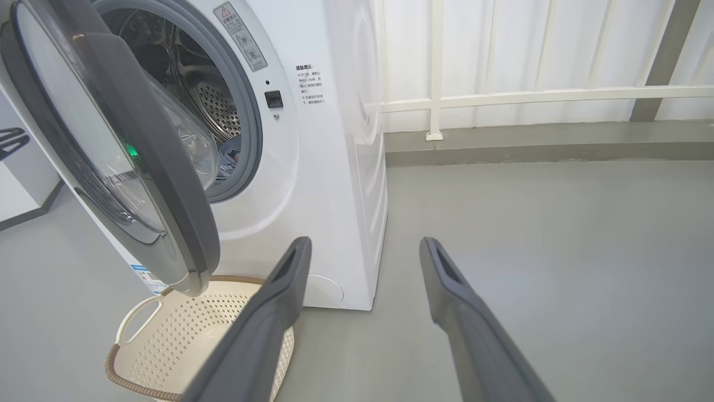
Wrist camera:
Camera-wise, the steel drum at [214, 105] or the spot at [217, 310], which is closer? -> The spot at [217, 310].
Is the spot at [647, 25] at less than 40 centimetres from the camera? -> No.
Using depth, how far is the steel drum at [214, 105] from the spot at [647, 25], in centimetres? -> Approximately 137.6 centimetres.
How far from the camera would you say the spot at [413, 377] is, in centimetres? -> Approximately 46.1 centimetres.
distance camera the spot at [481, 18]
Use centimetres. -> Approximately 96.1 centimetres.
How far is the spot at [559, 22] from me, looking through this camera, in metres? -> Approximately 0.922 metres.
